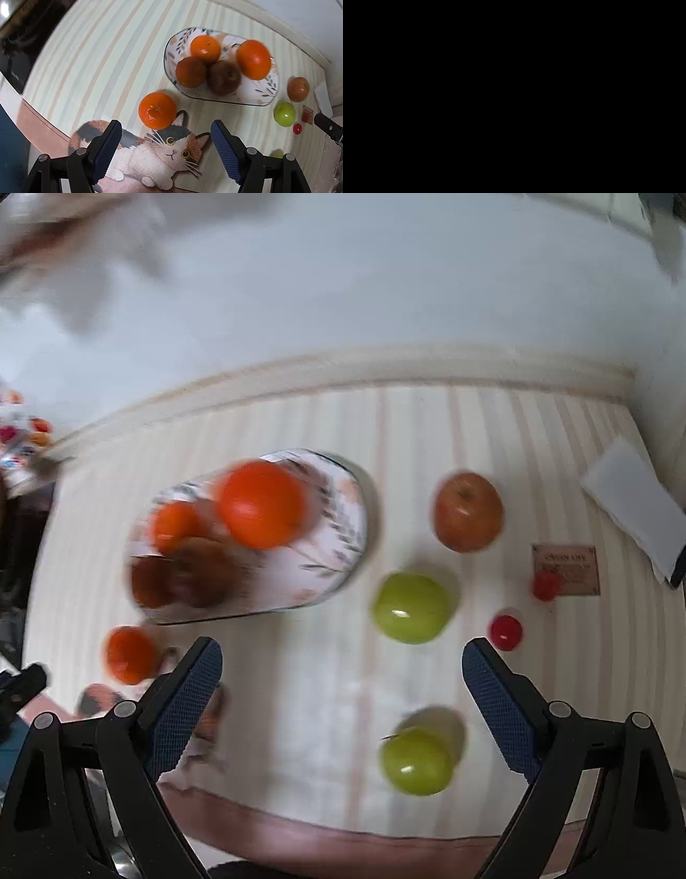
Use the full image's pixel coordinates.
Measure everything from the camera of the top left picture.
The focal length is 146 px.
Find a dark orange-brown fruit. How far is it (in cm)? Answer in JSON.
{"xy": [190, 72], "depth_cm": 23.7}
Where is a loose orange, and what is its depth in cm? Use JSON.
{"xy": [157, 110], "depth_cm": 22.7}
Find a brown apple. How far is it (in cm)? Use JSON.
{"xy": [223, 77], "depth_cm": 23.3}
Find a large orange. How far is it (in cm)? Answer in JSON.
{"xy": [254, 59], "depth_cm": 23.8}
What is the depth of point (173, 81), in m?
0.261
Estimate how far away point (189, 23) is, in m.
0.338
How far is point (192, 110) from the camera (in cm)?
27.7
